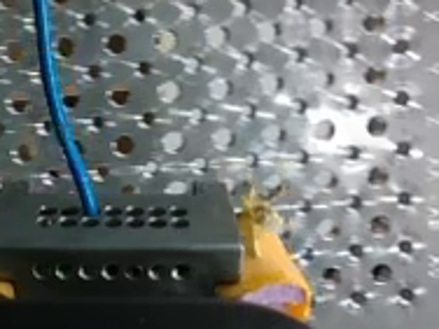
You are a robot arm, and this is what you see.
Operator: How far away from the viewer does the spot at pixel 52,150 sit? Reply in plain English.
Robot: 27.1 centimetres from the camera.
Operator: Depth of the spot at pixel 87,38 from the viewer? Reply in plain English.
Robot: Roughly 26.8 centimetres.
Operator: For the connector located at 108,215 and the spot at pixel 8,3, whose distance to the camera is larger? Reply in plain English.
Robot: I think the spot at pixel 8,3.
